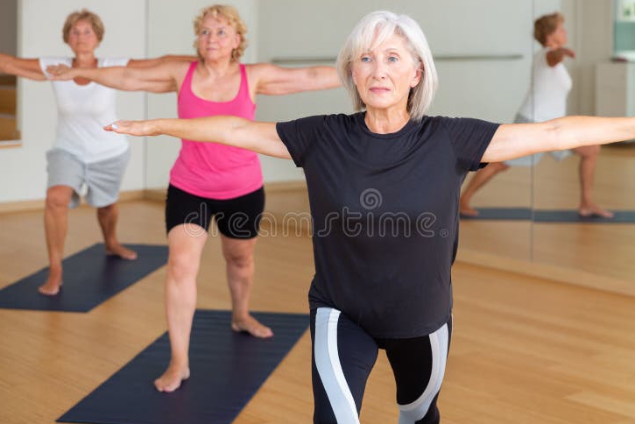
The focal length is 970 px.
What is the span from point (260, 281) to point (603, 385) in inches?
80.7

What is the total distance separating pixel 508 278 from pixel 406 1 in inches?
66.8

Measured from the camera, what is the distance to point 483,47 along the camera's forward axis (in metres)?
5.33

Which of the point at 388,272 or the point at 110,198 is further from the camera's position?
the point at 110,198

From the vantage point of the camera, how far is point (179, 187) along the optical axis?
3470 mm

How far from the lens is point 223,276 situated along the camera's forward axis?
5.15 m

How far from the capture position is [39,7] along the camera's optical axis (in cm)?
699

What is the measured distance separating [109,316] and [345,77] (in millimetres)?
2455

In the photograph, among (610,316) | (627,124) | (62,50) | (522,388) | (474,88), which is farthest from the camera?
(62,50)

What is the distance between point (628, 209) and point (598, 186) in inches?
7.6

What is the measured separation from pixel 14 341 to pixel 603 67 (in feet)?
9.86

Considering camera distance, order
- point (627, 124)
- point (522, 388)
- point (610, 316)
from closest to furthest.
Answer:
point (627, 124), point (522, 388), point (610, 316)

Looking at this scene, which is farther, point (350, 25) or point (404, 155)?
point (350, 25)

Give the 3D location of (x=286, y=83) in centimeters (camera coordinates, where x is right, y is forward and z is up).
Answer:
(-11, 362, 48)

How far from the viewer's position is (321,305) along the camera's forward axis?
222 cm

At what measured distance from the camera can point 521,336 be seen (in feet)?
13.4

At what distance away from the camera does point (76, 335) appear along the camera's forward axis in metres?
4.03

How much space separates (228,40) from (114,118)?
172 centimetres

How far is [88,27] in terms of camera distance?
15.6 feet

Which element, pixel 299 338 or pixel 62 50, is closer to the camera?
pixel 299 338

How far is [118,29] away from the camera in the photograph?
24.3 feet

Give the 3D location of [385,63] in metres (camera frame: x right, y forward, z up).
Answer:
(0.15, 2.12, 0.32)

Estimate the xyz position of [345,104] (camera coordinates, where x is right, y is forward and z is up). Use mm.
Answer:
(177, 6129, 679)
